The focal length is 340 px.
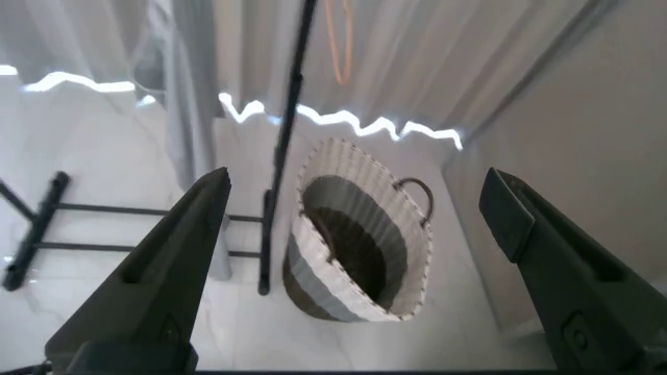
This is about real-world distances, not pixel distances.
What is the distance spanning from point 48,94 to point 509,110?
1.887m

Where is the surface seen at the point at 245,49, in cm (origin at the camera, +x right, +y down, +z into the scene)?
(-34.0, -55.4, 133.7)

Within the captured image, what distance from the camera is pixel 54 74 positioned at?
1.377m

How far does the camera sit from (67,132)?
4.224 ft

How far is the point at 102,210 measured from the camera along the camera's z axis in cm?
116.1

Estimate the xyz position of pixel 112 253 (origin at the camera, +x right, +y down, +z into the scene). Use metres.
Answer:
(-0.718, 0.214, 1.097)

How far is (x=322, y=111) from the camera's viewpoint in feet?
5.350

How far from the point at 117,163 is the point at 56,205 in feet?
0.798

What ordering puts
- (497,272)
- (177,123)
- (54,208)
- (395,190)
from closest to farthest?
1. (177,123)
2. (395,190)
3. (54,208)
4. (497,272)

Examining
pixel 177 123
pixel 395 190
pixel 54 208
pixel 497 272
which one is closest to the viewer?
pixel 177 123

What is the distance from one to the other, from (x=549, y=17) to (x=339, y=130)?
3.120ft

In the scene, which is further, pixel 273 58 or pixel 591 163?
pixel 273 58

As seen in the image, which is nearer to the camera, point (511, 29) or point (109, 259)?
point (109, 259)

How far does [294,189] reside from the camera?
1.395 m

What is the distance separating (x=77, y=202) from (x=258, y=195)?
62.3cm

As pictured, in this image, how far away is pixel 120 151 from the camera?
4.275ft

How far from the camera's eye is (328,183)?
1.126 metres

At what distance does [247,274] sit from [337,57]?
0.917m

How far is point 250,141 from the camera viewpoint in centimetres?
148.9

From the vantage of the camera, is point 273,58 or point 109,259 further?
point 273,58

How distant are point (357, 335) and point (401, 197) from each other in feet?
1.723

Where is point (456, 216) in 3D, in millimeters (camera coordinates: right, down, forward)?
(575, 126, 1537)

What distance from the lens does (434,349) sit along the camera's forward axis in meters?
1.185
